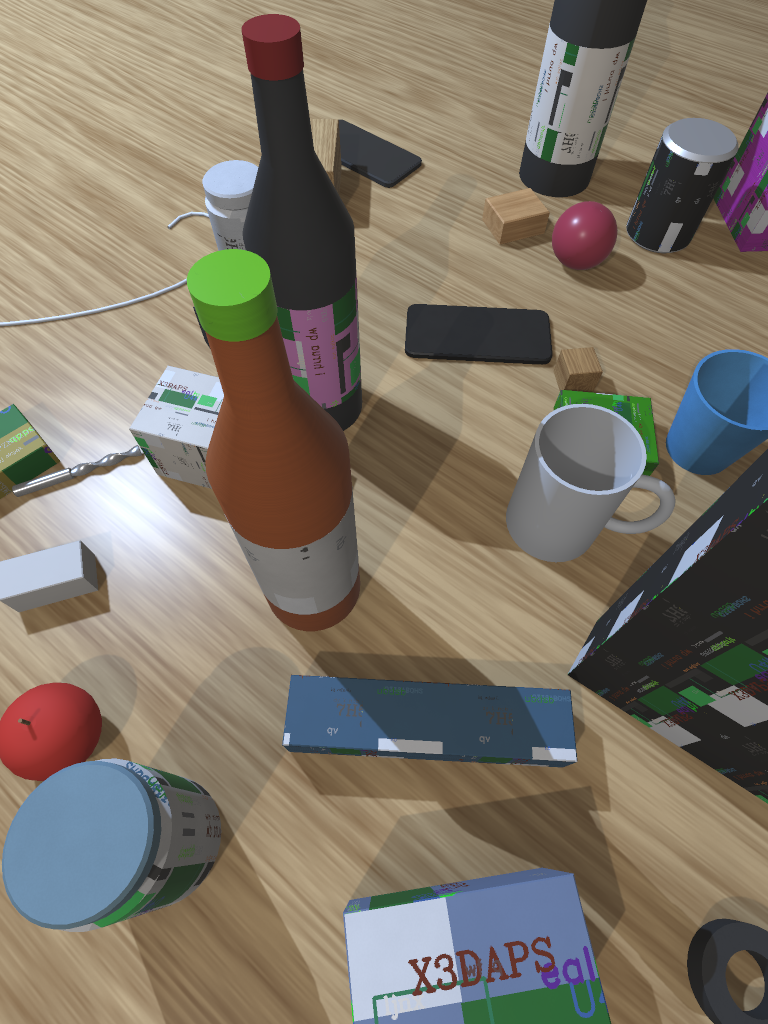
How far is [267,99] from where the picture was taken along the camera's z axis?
321 millimetres

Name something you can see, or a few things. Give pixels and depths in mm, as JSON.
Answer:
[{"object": "mug", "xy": [584, 462], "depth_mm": 481}, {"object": "box", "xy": [430, 721], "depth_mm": 393}]

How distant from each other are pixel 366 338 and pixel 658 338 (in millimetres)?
300

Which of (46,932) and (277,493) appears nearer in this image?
(277,493)

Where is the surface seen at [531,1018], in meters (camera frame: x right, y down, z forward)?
(0.073, 0.249, 0.292)

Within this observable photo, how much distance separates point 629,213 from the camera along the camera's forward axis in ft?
2.32

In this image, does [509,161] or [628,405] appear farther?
[509,161]

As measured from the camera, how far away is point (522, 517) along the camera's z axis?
0.47 meters

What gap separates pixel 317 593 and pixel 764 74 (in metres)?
1.02

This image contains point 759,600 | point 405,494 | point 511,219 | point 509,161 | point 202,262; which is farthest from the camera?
point 509,161

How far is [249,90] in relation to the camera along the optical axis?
836 mm

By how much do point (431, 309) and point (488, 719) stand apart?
0.41 m

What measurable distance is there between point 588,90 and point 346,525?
0.57 metres

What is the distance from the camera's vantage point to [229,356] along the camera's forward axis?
0.757 ft

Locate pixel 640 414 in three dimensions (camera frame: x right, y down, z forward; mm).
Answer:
(228, -87, 528)

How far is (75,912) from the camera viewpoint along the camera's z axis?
0.27 meters

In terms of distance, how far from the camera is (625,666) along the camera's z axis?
14.85 inches

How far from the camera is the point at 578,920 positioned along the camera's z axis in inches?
12.25
